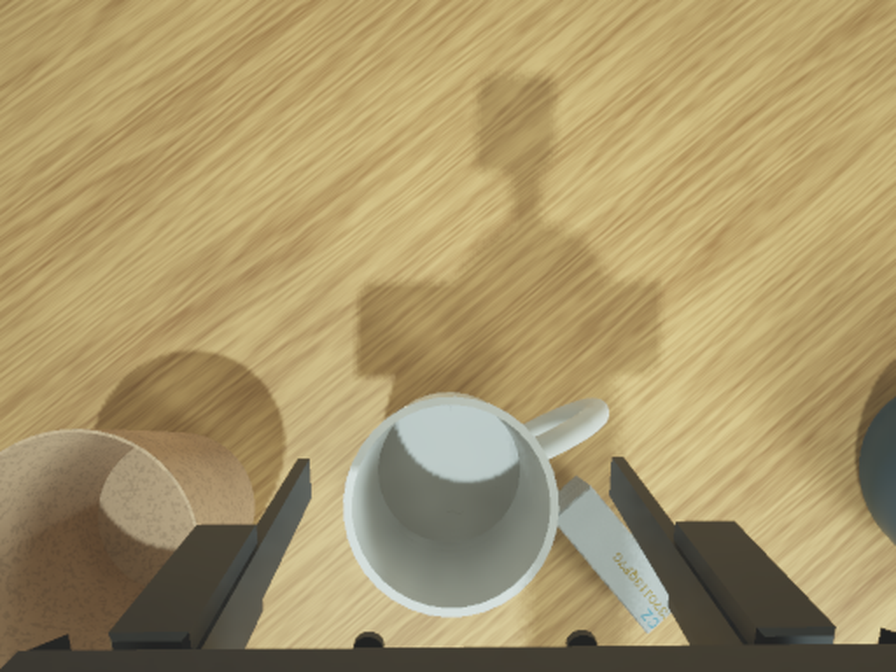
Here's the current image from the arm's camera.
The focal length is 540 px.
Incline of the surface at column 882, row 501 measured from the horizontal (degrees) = 81°
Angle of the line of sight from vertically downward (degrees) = 5°
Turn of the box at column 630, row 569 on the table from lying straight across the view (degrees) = 50°
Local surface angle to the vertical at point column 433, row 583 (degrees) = 0°
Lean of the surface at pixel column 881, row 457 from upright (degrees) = 9°
